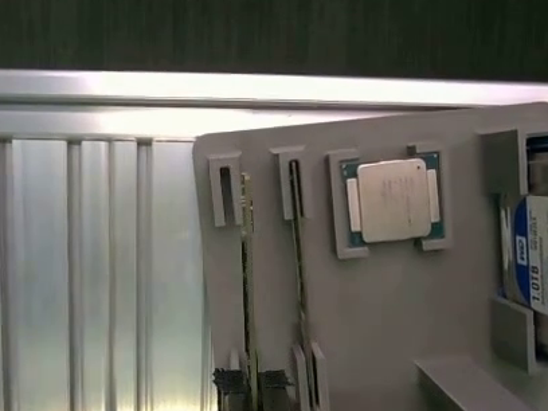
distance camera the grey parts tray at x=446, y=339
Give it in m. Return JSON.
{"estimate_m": 0.313}

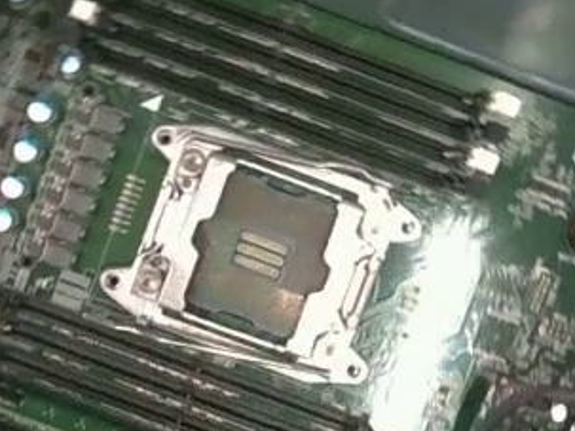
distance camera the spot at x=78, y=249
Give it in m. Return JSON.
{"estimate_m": 0.268}

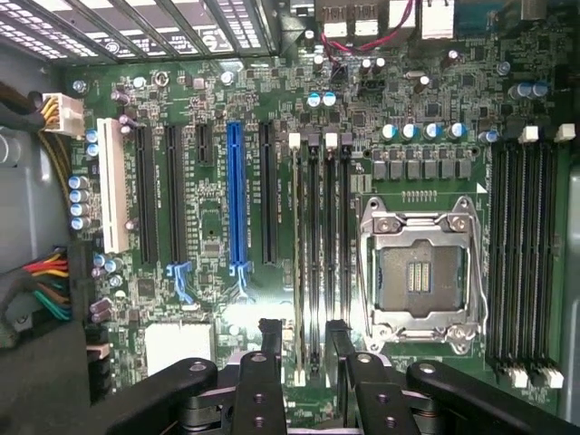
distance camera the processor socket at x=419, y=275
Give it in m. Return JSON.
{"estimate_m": 0.229}

